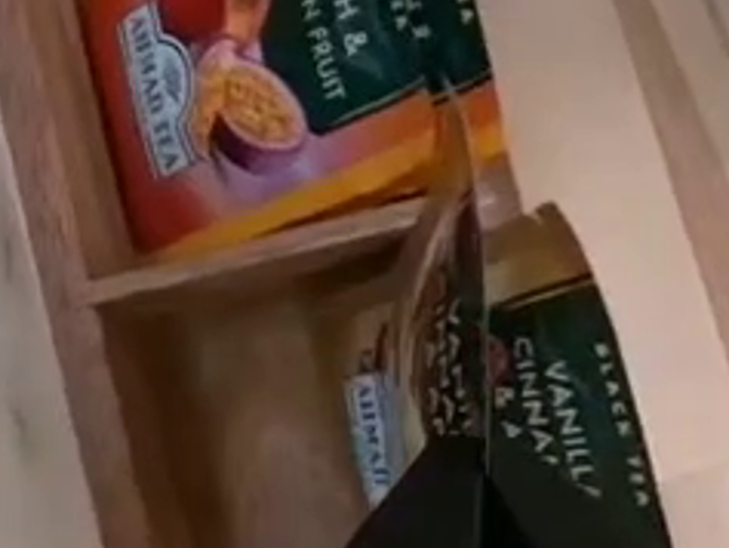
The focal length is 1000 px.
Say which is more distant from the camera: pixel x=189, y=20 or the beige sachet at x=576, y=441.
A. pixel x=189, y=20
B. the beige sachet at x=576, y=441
A. pixel x=189, y=20
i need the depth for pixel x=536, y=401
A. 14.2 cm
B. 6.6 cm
A. 14.2 cm
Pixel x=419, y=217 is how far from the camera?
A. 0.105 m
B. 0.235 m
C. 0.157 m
C. 0.157 m
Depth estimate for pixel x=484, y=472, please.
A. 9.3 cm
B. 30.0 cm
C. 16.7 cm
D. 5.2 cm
A. 9.3 cm
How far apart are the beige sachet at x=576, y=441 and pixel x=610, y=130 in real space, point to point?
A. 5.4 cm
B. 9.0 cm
B. 9.0 cm
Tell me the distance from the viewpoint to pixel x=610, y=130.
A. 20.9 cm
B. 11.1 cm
A. 20.9 cm
